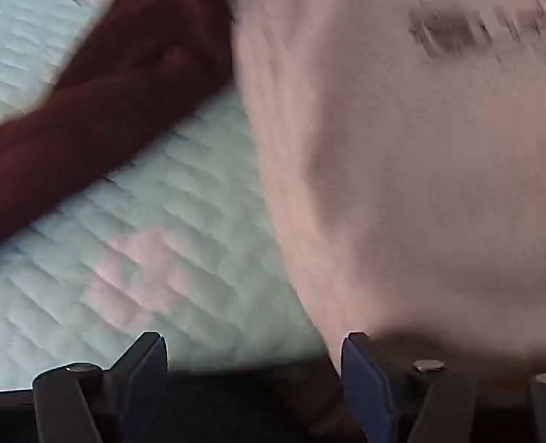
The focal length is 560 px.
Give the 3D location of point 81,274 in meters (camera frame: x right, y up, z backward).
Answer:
(-0.090, -0.025, -0.250)

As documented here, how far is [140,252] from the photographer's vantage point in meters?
0.252

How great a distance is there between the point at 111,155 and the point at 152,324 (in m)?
0.093

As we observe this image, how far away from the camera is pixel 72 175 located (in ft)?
0.878

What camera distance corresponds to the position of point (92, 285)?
0.246 m

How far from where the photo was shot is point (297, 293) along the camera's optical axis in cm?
21.3

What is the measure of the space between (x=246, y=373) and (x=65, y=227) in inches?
4.74

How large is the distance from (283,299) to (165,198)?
81 mm

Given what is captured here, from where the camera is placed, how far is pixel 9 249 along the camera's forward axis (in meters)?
0.265

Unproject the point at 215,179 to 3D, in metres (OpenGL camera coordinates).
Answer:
(-0.028, 0.021, -0.271)

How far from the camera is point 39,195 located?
10.39 inches

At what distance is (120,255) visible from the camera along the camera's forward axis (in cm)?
25.3

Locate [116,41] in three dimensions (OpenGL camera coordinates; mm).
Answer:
(-99, 115, -331)

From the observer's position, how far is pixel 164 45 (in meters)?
0.327

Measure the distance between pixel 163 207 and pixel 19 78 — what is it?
0.609 ft

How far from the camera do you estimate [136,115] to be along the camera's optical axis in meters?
0.274

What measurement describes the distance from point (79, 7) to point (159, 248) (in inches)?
10.01
